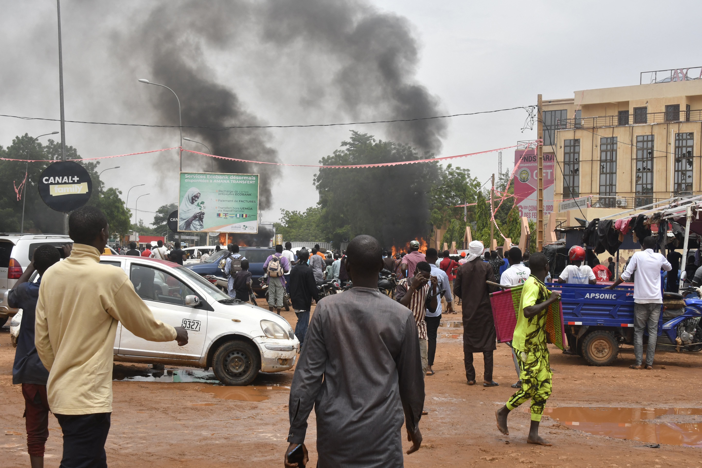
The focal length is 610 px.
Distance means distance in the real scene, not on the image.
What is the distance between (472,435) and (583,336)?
465 centimetres

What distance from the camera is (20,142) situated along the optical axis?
174 feet

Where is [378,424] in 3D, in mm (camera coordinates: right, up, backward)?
(115, -789, -2535)

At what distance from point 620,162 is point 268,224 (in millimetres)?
27457

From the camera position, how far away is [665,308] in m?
9.57

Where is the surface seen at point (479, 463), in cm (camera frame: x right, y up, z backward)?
(100, -180, -480)

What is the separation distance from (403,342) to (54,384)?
1665 millimetres

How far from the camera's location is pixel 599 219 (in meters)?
13.8

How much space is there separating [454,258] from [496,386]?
559 inches

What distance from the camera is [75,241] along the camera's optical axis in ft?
10.1

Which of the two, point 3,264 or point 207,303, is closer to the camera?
point 207,303

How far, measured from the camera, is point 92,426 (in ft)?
9.49

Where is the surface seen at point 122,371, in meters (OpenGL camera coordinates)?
(-3.22, -1.94, -8.65)

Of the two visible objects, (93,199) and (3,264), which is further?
(93,199)

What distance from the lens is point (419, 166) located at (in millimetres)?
40656

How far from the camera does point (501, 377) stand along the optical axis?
28.7 ft

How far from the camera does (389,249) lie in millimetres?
38281

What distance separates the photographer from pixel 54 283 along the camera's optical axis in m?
3.00

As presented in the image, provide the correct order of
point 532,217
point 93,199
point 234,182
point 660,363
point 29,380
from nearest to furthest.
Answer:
point 29,380
point 660,363
point 234,182
point 532,217
point 93,199

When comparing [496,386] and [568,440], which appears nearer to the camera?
[568,440]

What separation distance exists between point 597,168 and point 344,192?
20007mm

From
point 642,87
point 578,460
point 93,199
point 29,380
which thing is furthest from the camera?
point 93,199

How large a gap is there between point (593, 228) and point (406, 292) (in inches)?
371
